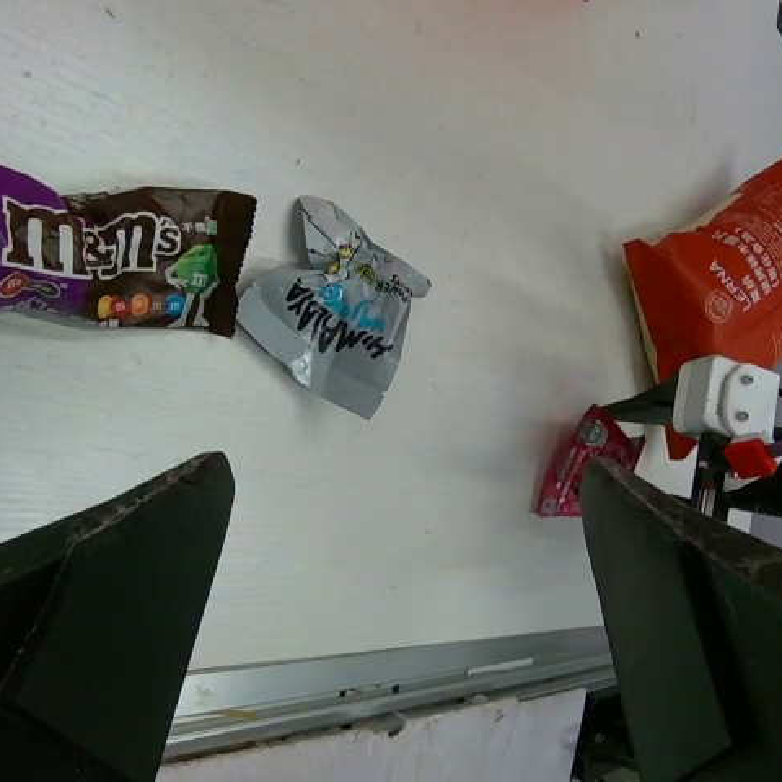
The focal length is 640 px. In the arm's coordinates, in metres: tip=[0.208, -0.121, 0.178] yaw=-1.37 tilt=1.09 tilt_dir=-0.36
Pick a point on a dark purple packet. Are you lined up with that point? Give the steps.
Dark purple packet: pixel (70, 253)
Spot straight below the gripper: (133, 426)
Gap right in the picture: about -0.033 m
Gap up in the picture: about 0.063 m
Picture right, in the arm's axes = (cos(yaw), sin(yaw)) = (cos(-1.37), sin(-1.37)) = (0.199, -0.980)
Picture up, in the arm's axes = (-sin(yaw), cos(yaw)) = (0.980, 0.199)
Move = gap right * picture right + gap up * picture up = -0.033 * (0.199, -0.980) + 0.063 * (0.980, 0.199) = (0.055, 0.045) m
New position = tip + move = (0.208, -0.121) + (0.055, 0.045) = (0.263, -0.076) m
Distance to move = sqrt(0.055^2 + 0.045^2) = 0.071 m
Lined up (within 0.02 m)? 0.071 >= 0.02, so no
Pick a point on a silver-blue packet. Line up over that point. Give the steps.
Silver-blue packet: pixel (331, 310)
Spot straight below the gripper: (133, 426)
Gap right in the picture: about 0.086 m
Gap up in the picture: about 0.053 m
Picture right, in the arm's axes = (cos(yaw), sin(yaw)) = (cos(-1.37), sin(-1.37)) = (0.199, -0.980)
Picture up, in the arm's axes = (-sin(yaw), cos(yaw)) = (0.980, 0.199)
Move = gap right * picture right + gap up * picture up = 0.086 * (0.199, -0.980) + 0.053 * (0.980, 0.199) = (0.069, -0.074) m
New position = tip + move = (0.208, -0.121) + (0.069, -0.074) = (0.277, -0.195) m
Distance to move = sqrt(0.069^2 + (-0.074)^2) = 0.101 m
Lined up to begin with (within 0.02 m)? 0.101 >= 0.02, so no
